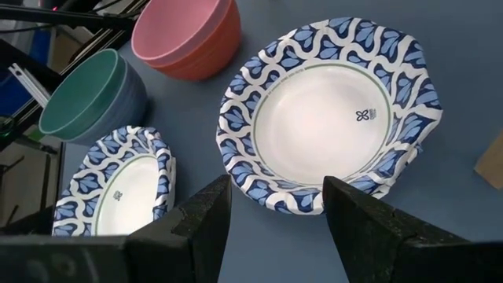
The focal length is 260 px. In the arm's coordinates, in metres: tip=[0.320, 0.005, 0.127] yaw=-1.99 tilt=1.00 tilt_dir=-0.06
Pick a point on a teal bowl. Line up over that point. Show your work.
Teal bowl: at (82, 96)
Spot straight below the gripper: (347, 240)
Offset right in the picture ≈ -0.366 m
Offset up in the picture ≈ 0.243 m
Picture right, in the arm's axes = (cos(yaw), sin(yaw)) = (cos(-1.99), sin(-1.99)) = (-0.407, -0.913)
Picture up, in the arm's axes = (-sin(yaw), cos(yaw)) = (0.913, -0.407)
Move = offset right × picture right + offset up × picture up = -0.366 × (-0.407, -0.913) + 0.243 × (0.913, -0.407) = (0.371, 0.235) m
Goal = tip + move = (0.320, 0.005) + (0.371, 0.235) = (0.691, 0.240) m
Distance to move = √(0.371² + 0.235²) = 0.439 m
Lined up to begin with (within 0.02 m)? 0.439 ≥ 0.02, so no
